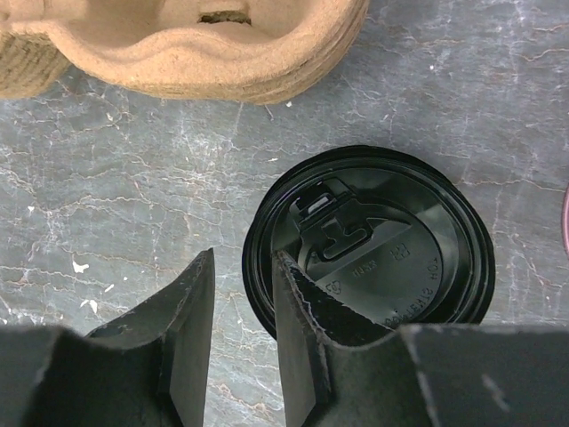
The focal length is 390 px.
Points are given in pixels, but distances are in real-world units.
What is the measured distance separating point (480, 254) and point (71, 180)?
0.207 metres

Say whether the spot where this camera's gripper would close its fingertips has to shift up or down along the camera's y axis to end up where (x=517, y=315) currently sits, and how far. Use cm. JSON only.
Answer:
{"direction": "down", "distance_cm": 3.0}

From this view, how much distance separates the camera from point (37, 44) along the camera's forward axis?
13.0cm

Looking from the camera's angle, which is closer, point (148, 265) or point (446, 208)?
point (446, 208)

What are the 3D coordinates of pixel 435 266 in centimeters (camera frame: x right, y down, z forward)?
(5.9, 2.1, 15.7)

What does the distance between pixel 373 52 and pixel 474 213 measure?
0.082 meters

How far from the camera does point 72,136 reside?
0.205 m

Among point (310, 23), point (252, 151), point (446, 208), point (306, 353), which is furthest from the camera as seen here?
point (252, 151)

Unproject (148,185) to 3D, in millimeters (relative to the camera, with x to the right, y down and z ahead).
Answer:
(-75, -15, 203)

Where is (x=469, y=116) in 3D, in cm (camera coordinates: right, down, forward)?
(8.0, -4.2, 17.5)

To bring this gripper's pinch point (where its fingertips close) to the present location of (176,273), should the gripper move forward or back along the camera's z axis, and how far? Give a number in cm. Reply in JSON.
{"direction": "forward", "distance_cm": 6.2}

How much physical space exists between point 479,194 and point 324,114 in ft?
0.258

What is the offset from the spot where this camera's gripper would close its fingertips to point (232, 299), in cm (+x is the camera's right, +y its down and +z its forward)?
(-1.2, 3.0, 6.0)

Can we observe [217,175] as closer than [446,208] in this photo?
No

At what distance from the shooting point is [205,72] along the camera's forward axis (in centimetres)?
11.0

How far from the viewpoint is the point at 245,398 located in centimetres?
21.9

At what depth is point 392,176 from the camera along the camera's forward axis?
0.501 ft

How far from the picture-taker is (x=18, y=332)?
32 millimetres

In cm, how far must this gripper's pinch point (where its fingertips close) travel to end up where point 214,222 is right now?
5.8

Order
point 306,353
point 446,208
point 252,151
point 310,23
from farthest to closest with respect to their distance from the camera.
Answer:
point 252,151 > point 446,208 > point 310,23 > point 306,353

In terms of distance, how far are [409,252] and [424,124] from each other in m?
0.061

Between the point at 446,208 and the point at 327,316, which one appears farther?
the point at 446,208

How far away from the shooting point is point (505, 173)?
0.583 feet

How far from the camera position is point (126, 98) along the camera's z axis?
196 millimetres

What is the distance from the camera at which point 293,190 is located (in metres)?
0.157

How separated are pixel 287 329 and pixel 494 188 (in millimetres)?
131

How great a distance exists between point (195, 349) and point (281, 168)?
118 mm
